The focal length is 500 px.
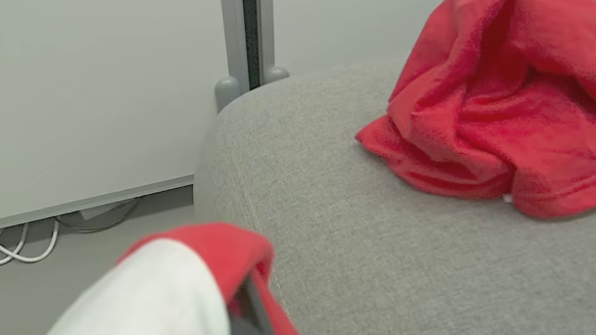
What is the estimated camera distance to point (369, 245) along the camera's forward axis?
29.1cm

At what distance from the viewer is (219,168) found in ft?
1.391

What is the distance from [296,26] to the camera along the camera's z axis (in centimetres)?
76.9

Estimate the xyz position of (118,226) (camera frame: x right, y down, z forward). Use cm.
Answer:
(-32.7, 10.5, 85.3)

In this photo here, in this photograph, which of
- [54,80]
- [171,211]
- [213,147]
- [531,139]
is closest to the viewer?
[531,139]

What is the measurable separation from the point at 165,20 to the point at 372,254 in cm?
53.0

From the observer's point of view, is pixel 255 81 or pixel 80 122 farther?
pixel 255 81

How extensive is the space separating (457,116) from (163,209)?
0.691 meters

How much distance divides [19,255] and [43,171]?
0.172 metres

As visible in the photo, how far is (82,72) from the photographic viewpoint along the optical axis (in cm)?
68.2

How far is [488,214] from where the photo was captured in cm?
29.8

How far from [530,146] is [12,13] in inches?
24.40

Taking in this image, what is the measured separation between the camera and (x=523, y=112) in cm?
29.8

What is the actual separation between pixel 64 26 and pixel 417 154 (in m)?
0.536

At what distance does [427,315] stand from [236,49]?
0.586 metres

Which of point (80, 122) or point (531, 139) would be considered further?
point (80, 122)

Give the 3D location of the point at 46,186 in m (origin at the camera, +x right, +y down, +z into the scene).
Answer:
(-0.409, 0.027, 0.750)

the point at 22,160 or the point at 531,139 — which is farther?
the point at 22,160

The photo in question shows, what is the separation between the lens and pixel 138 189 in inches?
32.10

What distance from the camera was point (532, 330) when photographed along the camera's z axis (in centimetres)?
23.6

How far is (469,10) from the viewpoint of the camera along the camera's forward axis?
0.947ft

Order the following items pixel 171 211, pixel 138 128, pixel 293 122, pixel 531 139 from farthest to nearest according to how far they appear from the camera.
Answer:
pixel 171 211
pixel 138 128
pixel 293 122
pixel 531 139

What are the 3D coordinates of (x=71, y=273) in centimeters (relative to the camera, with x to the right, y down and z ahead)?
(-37.4, 17.2, 75.5)
